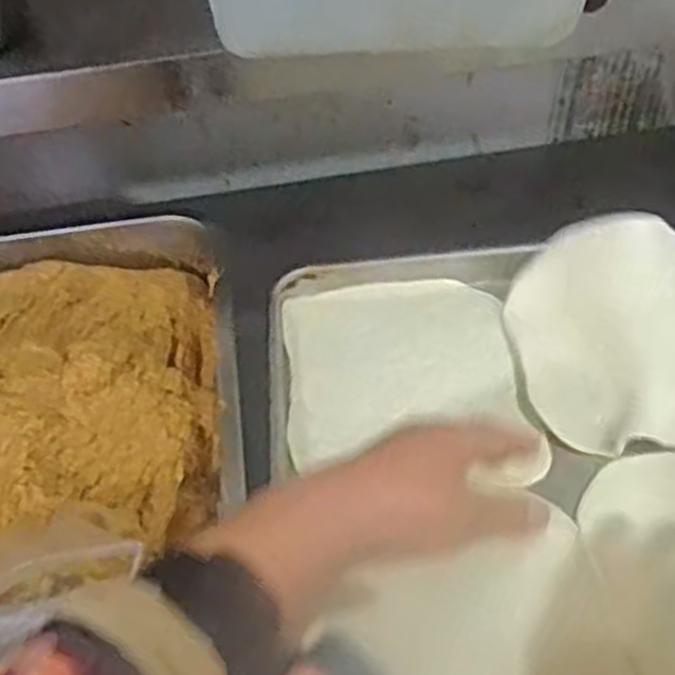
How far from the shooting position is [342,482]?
36.8cm

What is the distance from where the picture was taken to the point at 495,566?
51.8 cm

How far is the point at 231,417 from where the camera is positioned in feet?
1.77

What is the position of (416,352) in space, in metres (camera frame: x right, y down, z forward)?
(0.059, 0.013, 0.647)

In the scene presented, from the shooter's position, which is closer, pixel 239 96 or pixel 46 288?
pixel 46 288

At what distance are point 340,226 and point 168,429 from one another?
51.8 centimetres

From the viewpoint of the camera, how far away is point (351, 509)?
14.06 inches

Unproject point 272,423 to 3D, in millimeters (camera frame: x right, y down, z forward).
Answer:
(-46, 60, 575)

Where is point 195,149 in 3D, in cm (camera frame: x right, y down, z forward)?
(-16.3, -21.1, 95.6)

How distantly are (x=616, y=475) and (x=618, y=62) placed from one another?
1.899 feet

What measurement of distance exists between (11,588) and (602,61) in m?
0.84

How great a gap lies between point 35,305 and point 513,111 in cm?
58.9

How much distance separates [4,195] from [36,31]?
465 mm

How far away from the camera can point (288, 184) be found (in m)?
1.01

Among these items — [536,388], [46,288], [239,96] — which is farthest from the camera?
[239,96]

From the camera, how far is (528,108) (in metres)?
0.98

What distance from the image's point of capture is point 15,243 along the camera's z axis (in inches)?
26.18

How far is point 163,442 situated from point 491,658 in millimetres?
259

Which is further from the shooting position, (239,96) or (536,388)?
(239,96)

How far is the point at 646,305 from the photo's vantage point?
63.0 cm

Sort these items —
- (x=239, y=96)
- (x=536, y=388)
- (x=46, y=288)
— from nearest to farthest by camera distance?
1. (x=536, y=388)
2. (x=46, y=288)
3. (x=239, y=96)

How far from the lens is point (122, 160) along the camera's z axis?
3.106 ft
